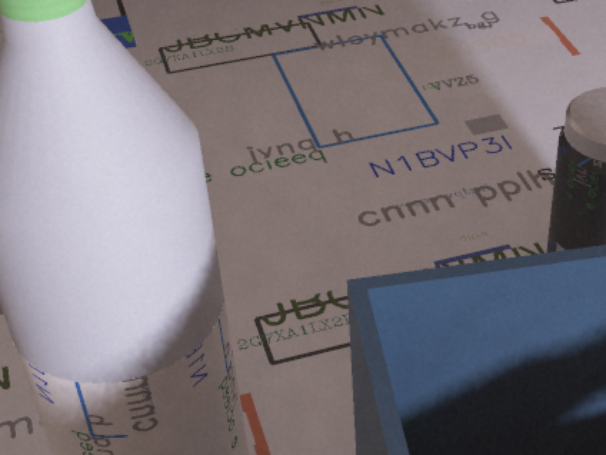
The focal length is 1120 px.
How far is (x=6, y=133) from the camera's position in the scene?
15.42 inches

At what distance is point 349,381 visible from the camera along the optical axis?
643mm

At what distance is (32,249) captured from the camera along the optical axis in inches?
15.82

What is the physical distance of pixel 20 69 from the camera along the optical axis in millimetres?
385

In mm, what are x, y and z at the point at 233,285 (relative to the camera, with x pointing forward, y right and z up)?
(714, -44, -37)

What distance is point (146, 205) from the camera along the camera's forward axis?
0.400 metres

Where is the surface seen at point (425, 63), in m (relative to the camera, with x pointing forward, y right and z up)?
(0.906, 0.098, 0.132)

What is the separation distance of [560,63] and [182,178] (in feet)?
1.828

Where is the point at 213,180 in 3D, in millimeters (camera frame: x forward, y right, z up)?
(801, -62, 32)

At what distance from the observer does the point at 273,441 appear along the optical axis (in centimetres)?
61.3

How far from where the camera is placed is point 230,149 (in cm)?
82.9

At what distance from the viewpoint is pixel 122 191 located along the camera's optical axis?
395 mm

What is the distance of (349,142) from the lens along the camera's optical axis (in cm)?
82.8
